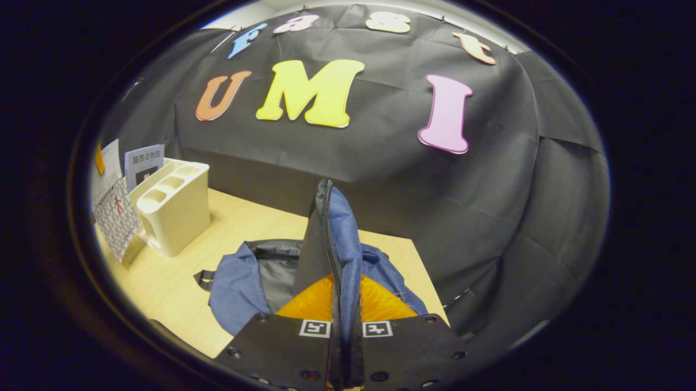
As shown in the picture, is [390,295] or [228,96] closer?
[390,295]

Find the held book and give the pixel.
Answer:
[111, 208]

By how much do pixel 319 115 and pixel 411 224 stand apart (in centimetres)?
51.1

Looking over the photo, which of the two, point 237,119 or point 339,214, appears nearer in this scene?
point 339,214

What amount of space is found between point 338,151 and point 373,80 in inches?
12.09

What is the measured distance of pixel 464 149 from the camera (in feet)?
1.341

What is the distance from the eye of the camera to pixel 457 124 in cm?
39.2

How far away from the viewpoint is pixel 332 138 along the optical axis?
0.508 meters

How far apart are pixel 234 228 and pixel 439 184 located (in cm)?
64.3

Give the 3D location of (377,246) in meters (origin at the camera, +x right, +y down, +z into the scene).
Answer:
(0.105, 0.124, 0.555)

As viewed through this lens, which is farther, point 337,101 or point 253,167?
point 253,167

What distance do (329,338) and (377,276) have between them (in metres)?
0.306

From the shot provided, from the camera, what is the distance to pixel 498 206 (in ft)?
1.467

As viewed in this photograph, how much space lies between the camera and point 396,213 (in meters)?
0.574

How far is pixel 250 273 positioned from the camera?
308 mm

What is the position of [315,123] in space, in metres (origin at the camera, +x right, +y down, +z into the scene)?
(-0.094, -0.321, 0.505)

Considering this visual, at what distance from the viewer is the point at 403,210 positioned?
0.565 meters

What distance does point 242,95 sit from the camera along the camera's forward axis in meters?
0.493
